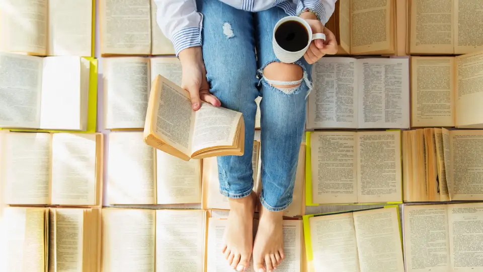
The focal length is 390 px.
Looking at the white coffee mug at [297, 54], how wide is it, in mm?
I'd say 88 millimeters.
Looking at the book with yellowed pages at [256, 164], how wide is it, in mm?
I'd say 214 millimeters.
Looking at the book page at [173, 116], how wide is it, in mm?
I'd say 117 millimeters.
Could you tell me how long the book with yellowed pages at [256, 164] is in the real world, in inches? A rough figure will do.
Estimated 12 inches.
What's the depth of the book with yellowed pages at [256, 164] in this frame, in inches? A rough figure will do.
The depth is 46 inches.
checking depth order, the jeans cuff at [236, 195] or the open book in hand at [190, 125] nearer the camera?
It looks like the open book in hand is nearer.
